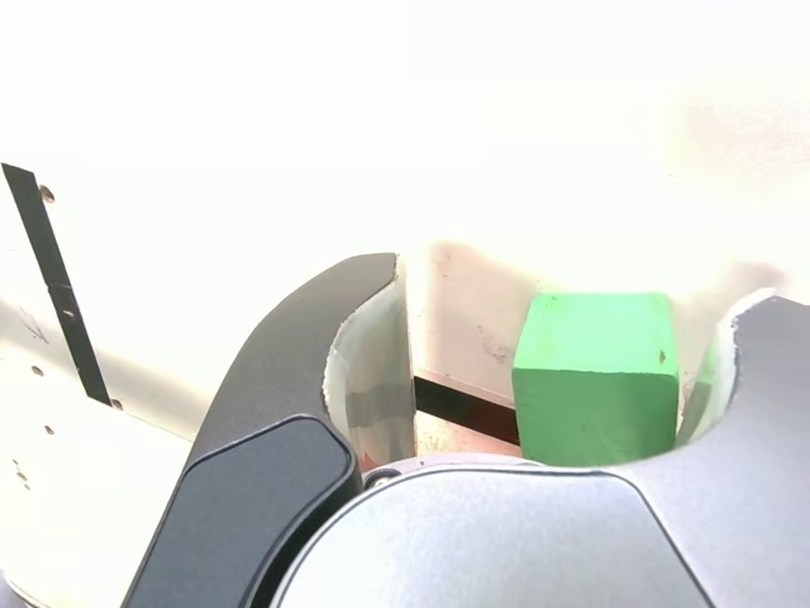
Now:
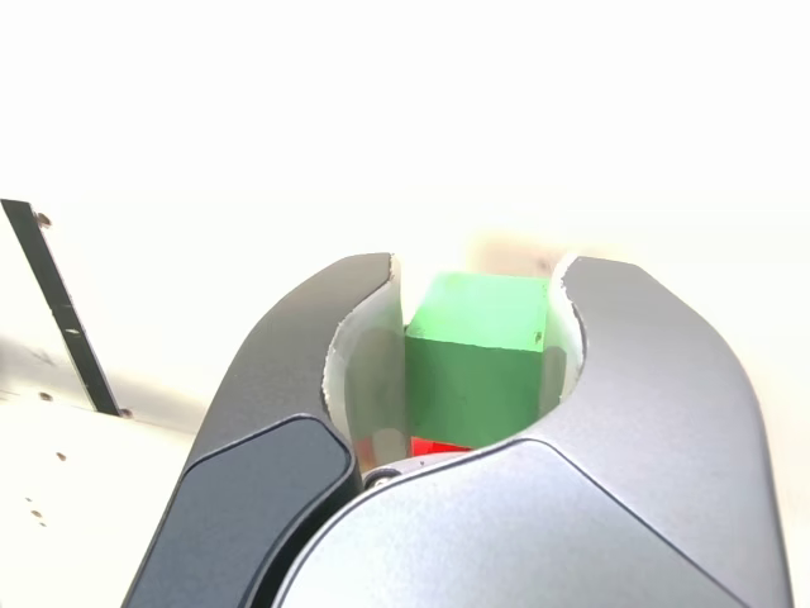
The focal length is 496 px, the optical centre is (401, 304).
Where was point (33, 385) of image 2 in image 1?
[26, 355]
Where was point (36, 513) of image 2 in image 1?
[21, 476]
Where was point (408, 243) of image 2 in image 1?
[448, 292]
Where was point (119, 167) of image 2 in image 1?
[129, 150]
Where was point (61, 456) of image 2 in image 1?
[49, 430]
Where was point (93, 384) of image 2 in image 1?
[85, 370]
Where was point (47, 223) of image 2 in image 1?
[50, 197]
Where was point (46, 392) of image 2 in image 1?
[38, 366]
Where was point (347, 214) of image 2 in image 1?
[381, 247]
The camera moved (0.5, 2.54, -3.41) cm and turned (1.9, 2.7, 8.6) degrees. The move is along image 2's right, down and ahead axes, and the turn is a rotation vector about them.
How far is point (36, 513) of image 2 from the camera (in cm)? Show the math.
Same point in image 1: (21, 476)
Lens distortion: small
With the camera's turn undone = (21, 476) rotated by (-1.9, -2.7, -8.6) degrees = (10, 561)
Shift in y = 561 - 513 = 48 px
Pixels from centre = 561 - 304 = 257 px
Depth = (focal length * move down - pixels from centre * move ahead) / shift = (496 * 2.54 - 257 * (-3.41)) / 48 = (1259.84 - (-876.37)) / 48 = 2136.21 / 48 = 44.5 cm
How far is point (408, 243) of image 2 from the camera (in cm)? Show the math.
Same point in image 1: (448, 292)
Lens distortion: small
With the camera's turn undone = (448, 292) rotated by (-1.9, -2.7, -8.6) degrees = (423, 303)
Shift in y = 303 - 243 = 60 px
Pixels from centre = 303 - 304 = -1 px
Depth = (focal length * move down - pixels from centre * move ahead) / shift = (496 * 2.54 - (-1) * (-3.41)) / 60 = (1259.84 - 3.41) / 60 = 1256.43 / 60 = 20.9 cm
